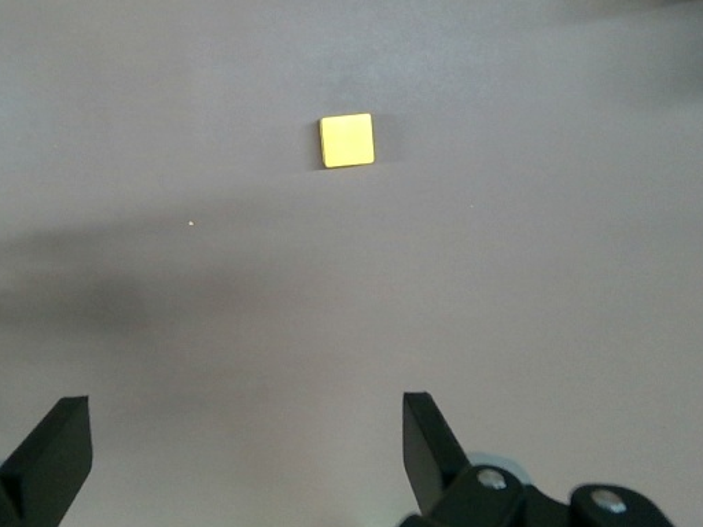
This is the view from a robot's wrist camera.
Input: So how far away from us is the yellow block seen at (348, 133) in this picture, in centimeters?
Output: 52.8 cm
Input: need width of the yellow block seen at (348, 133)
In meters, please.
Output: 0.050 m
